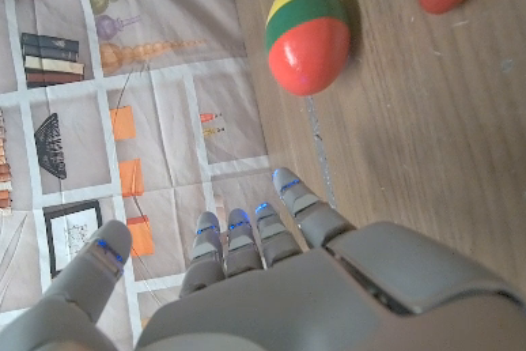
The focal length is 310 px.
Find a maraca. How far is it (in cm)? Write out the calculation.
Pixel: (307, 21)
Endpoints: (268, 18), (346, 26)
Apparent size = sqrt((346 - 268)^2 + (26 - 18)^2) = 78 px
Actual size ≈ 4.9 cm
Depth = focal length * actual size / apparent size = 310 * 4.9 / 78 = 19.5 cm
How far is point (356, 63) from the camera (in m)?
0.206
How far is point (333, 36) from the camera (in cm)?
18.6
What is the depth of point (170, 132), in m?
0.547
